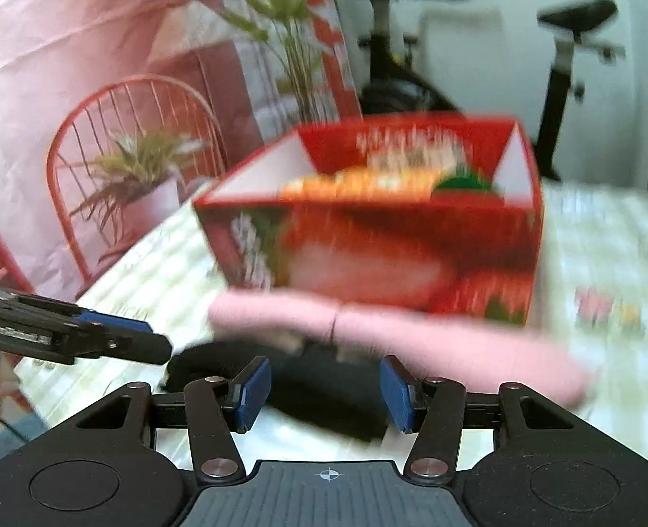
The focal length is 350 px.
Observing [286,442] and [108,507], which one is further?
[286,442]

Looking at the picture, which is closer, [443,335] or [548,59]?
[443,335]

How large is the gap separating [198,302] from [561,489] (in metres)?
0.424

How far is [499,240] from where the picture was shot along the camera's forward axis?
219 mm

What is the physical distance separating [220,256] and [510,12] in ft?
4.096

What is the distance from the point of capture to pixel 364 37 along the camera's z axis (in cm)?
103.0

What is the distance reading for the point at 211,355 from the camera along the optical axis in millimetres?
262

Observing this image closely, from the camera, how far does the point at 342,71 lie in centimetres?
100.0

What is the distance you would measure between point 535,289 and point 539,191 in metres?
0.135

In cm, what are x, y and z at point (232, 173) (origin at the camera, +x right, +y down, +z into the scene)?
(-10.2, -10.2, 38.4)

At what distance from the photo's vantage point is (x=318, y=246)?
293 mm

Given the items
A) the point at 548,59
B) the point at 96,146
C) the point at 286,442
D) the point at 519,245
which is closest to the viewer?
the point at 519,245

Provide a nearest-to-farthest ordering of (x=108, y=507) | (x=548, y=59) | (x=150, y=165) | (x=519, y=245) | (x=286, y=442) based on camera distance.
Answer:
(x=108, y=507), (x=519, y=245), (x=286, y=442), (x=150, y=165), (x=548, y=59)

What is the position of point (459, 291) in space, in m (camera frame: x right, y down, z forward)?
(0.104, 0.021, 0.258)

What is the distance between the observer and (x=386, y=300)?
0.297 m

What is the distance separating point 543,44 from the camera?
0.863 metres

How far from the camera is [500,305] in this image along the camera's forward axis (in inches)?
9.83

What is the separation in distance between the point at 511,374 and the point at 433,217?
0.392 ft

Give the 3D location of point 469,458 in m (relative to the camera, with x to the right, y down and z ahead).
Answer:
(0.097, 0.128, 0.195)

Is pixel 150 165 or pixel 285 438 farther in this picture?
pixel 150 165

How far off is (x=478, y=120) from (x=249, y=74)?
2.082 ft

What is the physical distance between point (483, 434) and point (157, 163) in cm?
75.1

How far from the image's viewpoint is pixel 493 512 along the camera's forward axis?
0.126ft
